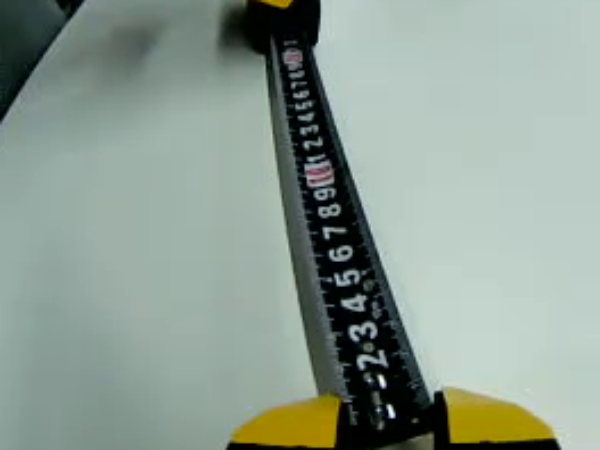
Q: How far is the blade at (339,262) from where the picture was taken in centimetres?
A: about 16.0cm
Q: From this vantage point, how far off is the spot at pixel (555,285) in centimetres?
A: about 15.5cm
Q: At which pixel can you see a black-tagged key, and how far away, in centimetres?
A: I can't answer that: there isn't a black-tagged key in the photo.
